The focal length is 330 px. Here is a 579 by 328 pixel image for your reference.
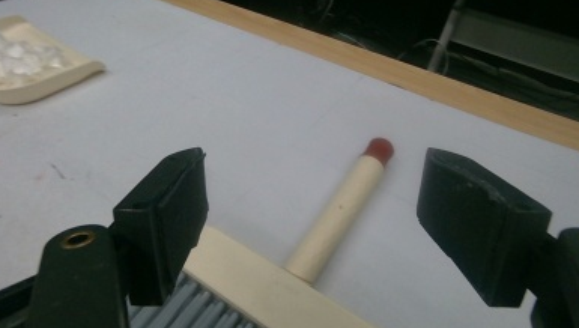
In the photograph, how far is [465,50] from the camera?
1487 mm

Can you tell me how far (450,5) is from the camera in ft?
4.637

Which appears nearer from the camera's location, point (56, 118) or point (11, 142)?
point (11, 142)

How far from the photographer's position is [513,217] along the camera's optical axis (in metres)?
0.067

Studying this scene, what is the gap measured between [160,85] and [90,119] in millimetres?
78

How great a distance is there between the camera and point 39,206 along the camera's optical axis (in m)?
0.229

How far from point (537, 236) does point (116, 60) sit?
0.415 metres

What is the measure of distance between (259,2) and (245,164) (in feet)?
5.084

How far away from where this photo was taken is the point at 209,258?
18.5 centimetres

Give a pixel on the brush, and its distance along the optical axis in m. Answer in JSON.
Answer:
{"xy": [269, 295], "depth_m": 0.172}

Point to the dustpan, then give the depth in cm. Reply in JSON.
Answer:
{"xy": [26, 65], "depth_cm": 31.8}

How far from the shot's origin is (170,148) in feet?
0.910

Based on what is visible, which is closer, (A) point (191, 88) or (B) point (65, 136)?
(B) point (65, 136)

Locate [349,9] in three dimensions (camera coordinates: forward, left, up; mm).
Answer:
(1851, -343, 881)

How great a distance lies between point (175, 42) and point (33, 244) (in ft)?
0.944

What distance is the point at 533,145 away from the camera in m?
0.307

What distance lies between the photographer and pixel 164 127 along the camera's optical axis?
0.296 metres

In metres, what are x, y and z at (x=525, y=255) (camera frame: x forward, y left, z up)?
(0.069, -0.049, -0.019)

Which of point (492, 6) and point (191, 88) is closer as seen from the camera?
point (191, 88)
